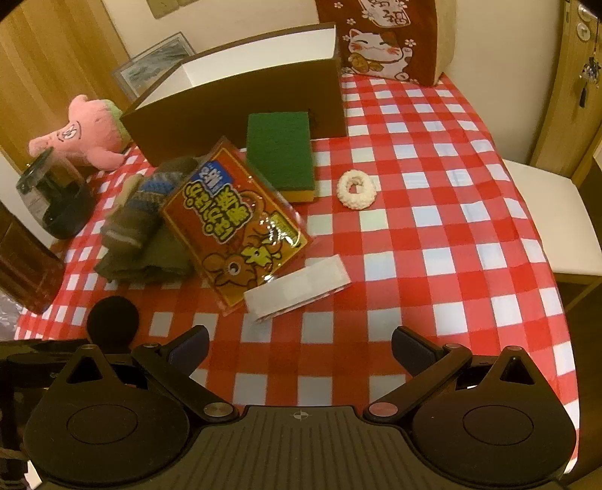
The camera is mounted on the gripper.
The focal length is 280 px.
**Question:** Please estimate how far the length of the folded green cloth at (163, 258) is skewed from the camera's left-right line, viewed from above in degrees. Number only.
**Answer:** 1

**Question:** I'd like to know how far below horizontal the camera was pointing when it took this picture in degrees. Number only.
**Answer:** 53

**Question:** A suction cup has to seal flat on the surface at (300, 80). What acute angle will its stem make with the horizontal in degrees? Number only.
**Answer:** 2

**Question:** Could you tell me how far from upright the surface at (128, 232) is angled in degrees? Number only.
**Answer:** 79

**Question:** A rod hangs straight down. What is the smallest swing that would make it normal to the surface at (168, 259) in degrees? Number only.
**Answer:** 16

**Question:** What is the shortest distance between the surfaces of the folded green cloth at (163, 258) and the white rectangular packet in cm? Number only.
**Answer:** 7.2

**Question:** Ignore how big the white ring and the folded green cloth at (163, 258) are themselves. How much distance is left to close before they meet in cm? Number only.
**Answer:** 16.7

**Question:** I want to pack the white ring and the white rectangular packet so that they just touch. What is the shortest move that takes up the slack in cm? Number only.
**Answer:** 6.7

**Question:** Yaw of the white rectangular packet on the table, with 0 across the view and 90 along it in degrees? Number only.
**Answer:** 17

